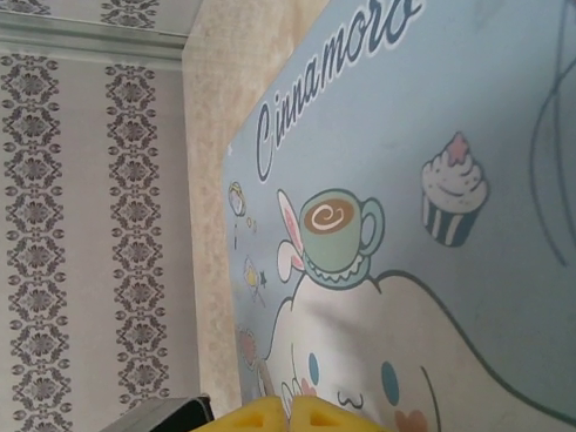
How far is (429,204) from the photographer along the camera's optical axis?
78 millimetres

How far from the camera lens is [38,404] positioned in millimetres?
597

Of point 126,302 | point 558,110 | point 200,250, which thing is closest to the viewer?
point 558,110

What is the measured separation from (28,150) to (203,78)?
0.914ft

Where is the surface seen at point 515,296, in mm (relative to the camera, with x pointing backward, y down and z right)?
(-64, 11, 32)

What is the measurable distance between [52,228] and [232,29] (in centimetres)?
38.7

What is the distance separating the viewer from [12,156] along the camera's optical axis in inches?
24.53

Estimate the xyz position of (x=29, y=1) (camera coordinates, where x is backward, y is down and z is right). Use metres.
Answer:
(-0.596, -0.271, -0.327)

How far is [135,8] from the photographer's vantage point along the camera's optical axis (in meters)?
0.62

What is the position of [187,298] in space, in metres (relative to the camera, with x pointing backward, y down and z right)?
(-0.685, 0.124, -0.151)

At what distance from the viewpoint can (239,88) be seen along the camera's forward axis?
0.42 metres

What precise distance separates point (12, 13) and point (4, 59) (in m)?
0.06

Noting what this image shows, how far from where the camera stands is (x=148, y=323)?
661 mm

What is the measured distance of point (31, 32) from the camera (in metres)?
0.63

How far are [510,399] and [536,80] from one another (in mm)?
44

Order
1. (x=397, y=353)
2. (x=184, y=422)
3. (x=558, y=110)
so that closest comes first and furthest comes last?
(x=558, y=110), (x=397, y=353), (x=184, y=422)

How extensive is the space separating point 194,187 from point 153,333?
8.92 inches

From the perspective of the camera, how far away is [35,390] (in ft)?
1.96

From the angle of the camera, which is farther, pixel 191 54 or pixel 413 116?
pixel 191 54

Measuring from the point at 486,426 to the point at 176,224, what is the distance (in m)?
0.66

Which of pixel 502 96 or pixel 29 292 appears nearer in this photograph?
pixel 502 96

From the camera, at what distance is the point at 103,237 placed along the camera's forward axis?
65.5cm

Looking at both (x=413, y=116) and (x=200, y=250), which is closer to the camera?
(x=413, y=116)
